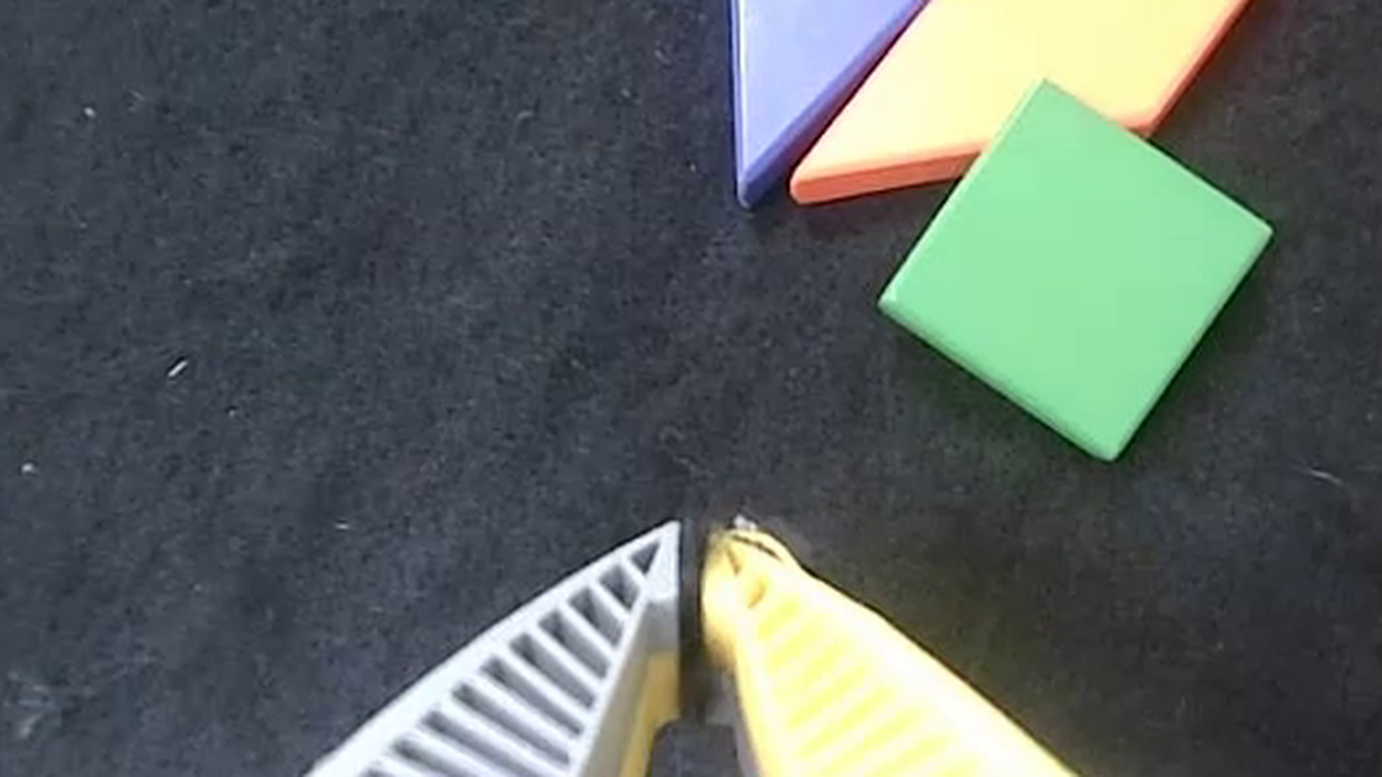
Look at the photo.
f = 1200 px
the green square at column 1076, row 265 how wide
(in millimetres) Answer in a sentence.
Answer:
Measured across, the green square at column 1076, row 265 comes to 34 mm.
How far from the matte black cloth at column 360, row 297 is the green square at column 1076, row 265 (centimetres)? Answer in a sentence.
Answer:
The 3D distance between the green square at column 1076, row 265 and the matte black cloth at column 360, row 297 comes to 9.7 cm.
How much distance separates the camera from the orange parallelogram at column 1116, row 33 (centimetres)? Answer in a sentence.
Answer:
Along the camera's viewing axis, the orange parallelogram at column 1116, row 33 is 15.9 cm out.
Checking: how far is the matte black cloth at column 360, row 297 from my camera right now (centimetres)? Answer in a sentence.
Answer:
The matte black cloth at column 360, row 297 appears at a camera distance of 16.8 cm.
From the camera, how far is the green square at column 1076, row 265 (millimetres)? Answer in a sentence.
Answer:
Along the camera's viewing axis, the green square at column 1076, row 265 is 147 mm out.
